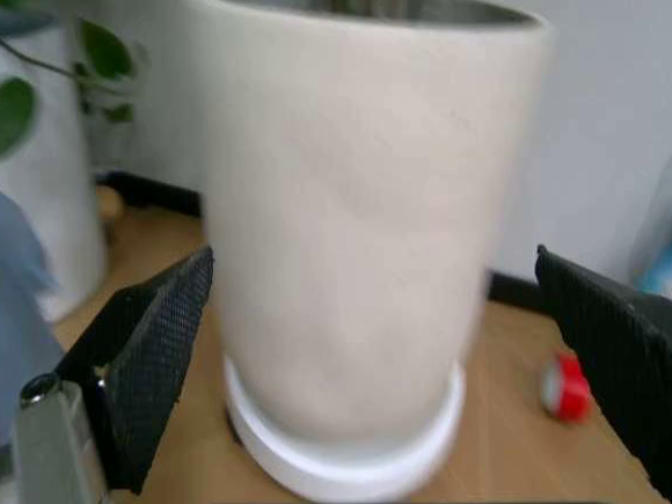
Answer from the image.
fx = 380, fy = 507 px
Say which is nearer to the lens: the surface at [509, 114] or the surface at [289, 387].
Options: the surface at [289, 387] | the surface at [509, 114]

the surface at [509, 114]

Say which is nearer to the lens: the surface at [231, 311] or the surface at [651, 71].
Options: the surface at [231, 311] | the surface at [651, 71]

the surface at [231, 311]

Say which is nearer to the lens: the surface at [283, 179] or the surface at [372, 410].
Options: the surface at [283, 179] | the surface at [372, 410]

the surface at [283, 179]

